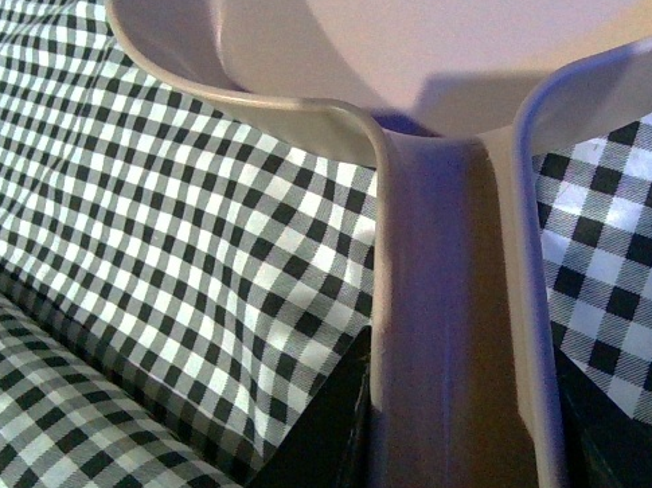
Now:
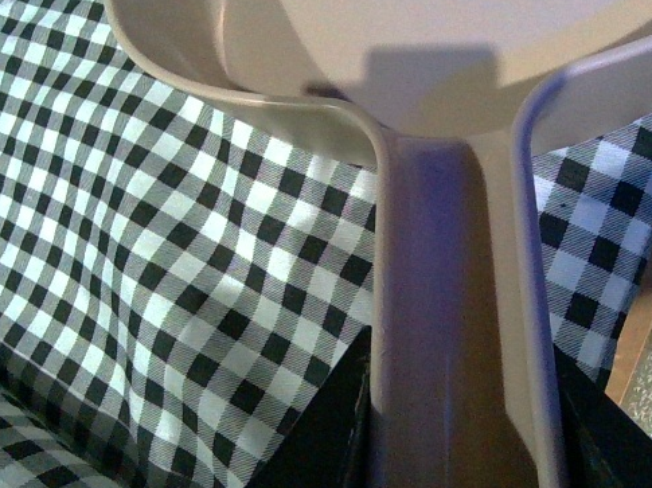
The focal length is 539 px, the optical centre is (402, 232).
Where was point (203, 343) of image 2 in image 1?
[321, 364]
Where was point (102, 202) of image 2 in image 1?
[224, 240]
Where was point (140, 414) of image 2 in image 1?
[265, 430]
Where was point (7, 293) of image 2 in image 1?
[140, 324]
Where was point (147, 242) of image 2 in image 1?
[266, 274]
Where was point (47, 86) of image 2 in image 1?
[169, 140]
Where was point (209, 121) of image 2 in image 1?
[313, 163]
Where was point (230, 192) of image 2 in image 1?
[337, 227]
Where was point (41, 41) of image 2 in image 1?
[162, 101]
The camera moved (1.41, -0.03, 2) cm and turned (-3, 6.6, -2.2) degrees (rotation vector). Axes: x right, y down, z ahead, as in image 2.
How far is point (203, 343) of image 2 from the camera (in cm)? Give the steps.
Same point in image 1: (321, 364)
Lens distortion: small
Without the rotation = (321, 364) rotated by (3, -6.6, 2.2) degrees = (253, 333)
Parallax in x = 253 − 203 = 50 px
Pixels from centre = 253 − 402 = -149 px
Depth = (focal length × move right − pixels from centre × move ahead) / parallax = (539 × 1.41 − (-149) × 2) / 50 = (759.99 − (-298)) / 50 = 1057.99 / 50 = 21.2 cm
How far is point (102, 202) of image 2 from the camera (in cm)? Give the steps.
Same point in image 1: (224, 240)
Lens distortion: small
Without the rotation = (224, 240) rotated by (3, -6.6, 2.2) degrees = (152, 203)
Parallax in x = 152 − 102 = 50 px
Pixels from centre = 152 − 402 = -250 px
Depth = (focal length × move right − pixels from centre × move ahead) / parallax = (539 × 1.41 − (-250) × 2) / 50 = (759.99 − (-500)) / 50 = 1259.99 / 50 = 25.2 cm
